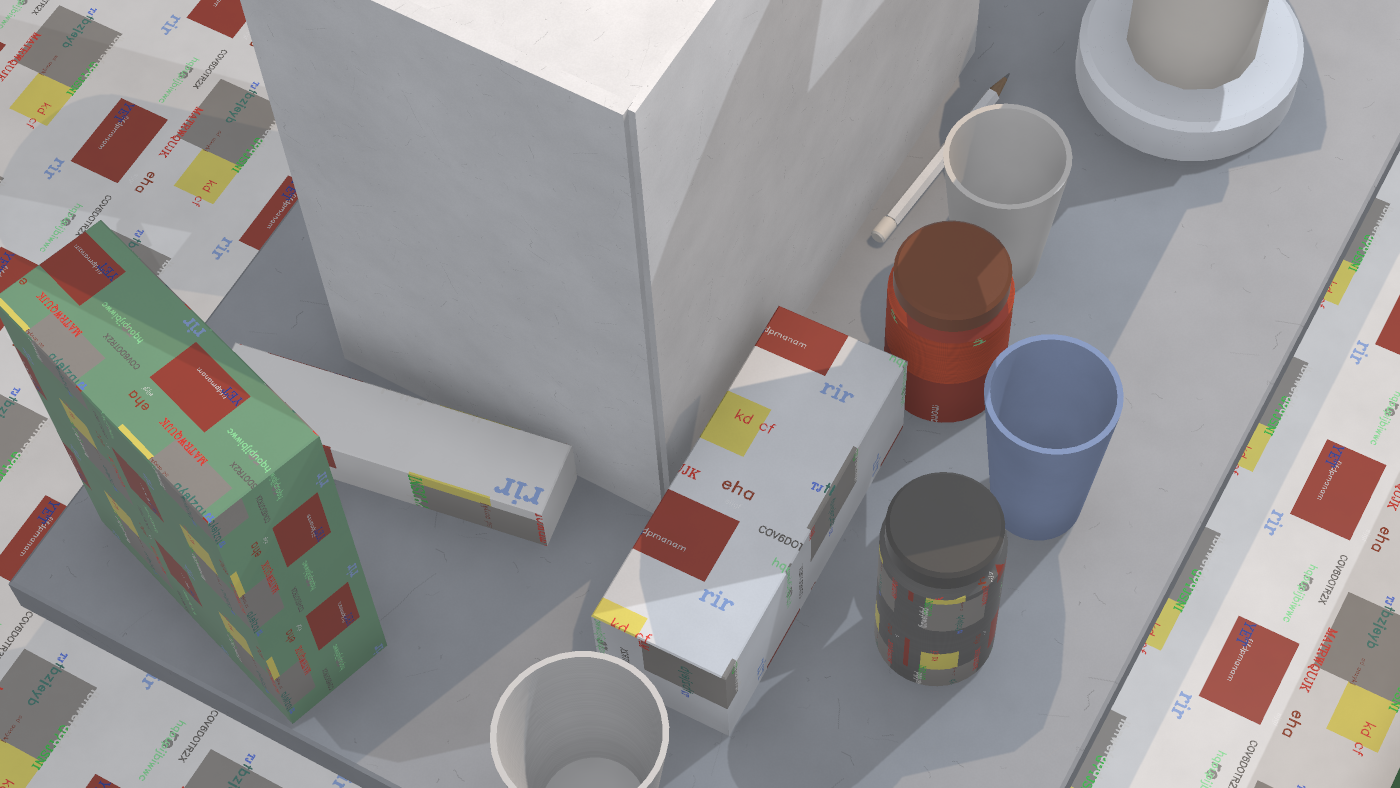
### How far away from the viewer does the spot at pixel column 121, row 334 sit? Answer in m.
Approx. 1.18 m.

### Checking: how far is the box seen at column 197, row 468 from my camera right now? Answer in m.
Approx. 1.14 m.

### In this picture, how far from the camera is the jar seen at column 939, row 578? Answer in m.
Approx. 1.21 m.

